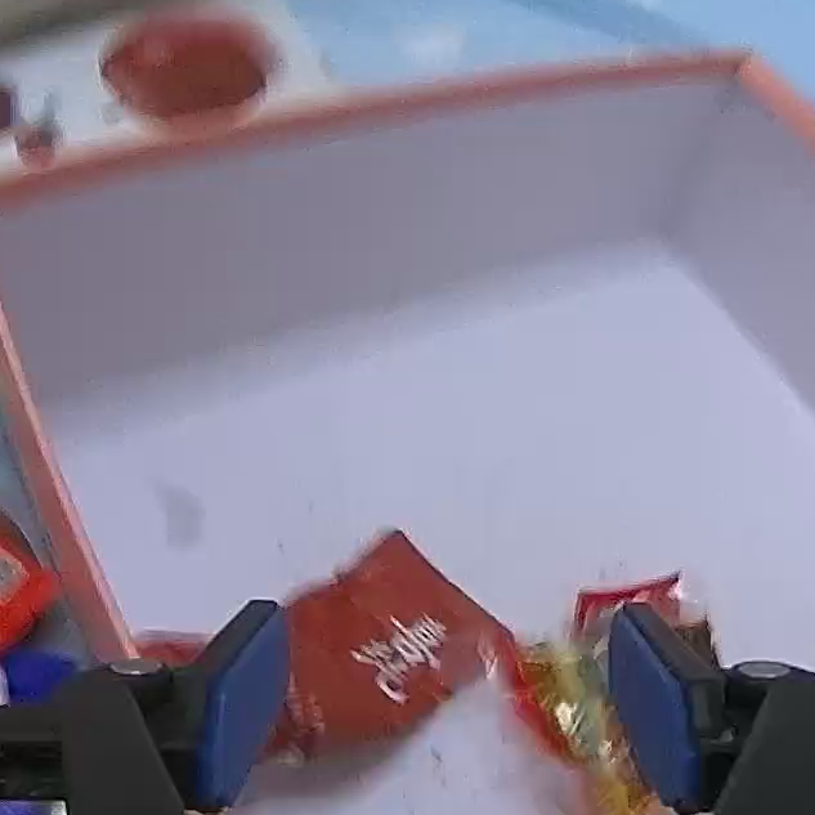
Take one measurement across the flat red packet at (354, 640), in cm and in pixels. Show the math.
Real size ≈ 5.6 cm
Edge pixels: (318, 584), (410, 726)
Size in pixels = √((410 − 318)² + (726 − 584)²) = 169 px
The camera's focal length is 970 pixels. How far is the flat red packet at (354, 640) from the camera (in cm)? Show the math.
Distance = focal length × real size / size in pixels = 970 × 5.6 / 169 = 32.1 cm
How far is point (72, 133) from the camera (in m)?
0.416
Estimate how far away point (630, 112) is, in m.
0.390
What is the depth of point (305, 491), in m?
0.349
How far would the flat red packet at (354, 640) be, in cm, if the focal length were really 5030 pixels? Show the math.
Distance = focal length × real size / size in pixels = 5030 × 5.6 / 169 = 166.7 cm
